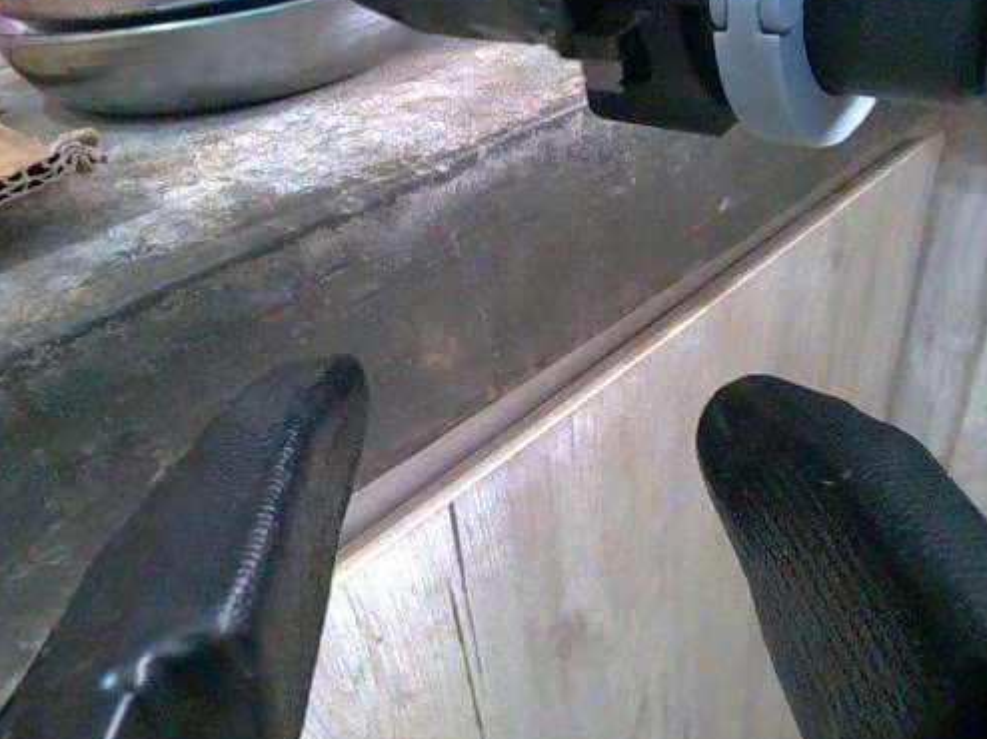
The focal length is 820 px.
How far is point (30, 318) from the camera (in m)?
0.146
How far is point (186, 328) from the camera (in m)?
0.158
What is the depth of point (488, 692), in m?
0.281
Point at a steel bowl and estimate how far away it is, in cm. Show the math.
Location: (246, 56)
Opposite edges: (13, 67), (400, 42)
Apparent size = sqrt((400 - 13)**2 + (67 - 42)**2) = 388 px
Physical size ~ 11.5 cm
Distance from the camera = focal length * physical size / apparent size = 820 * 11.5 / 388 = 24.3 cm
